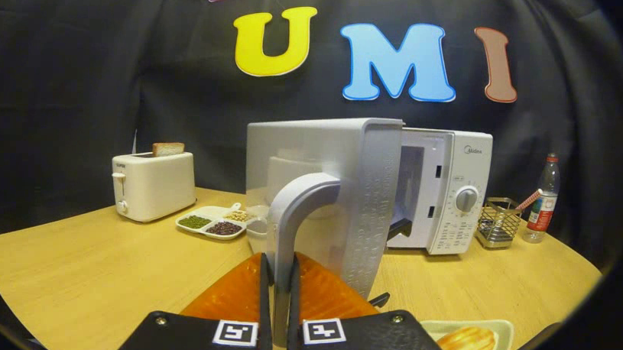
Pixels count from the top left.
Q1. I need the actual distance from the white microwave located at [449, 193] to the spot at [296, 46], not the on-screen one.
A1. 680 mm

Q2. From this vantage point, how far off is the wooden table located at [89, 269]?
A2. 247 mm

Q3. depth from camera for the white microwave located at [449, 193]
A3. 351 mm

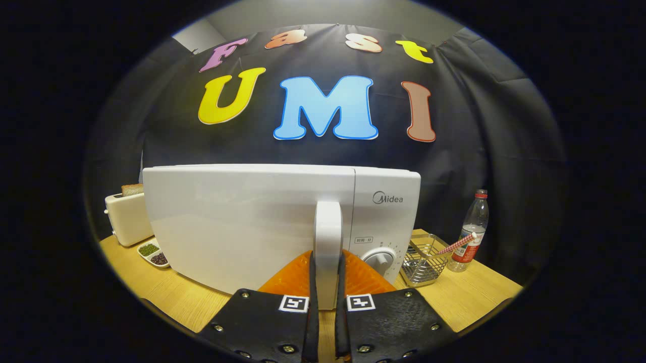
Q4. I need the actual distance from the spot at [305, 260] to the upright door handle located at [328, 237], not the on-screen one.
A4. 32 mm

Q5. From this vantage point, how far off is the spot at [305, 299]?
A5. 68 mm

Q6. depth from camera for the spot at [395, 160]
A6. 523 mm

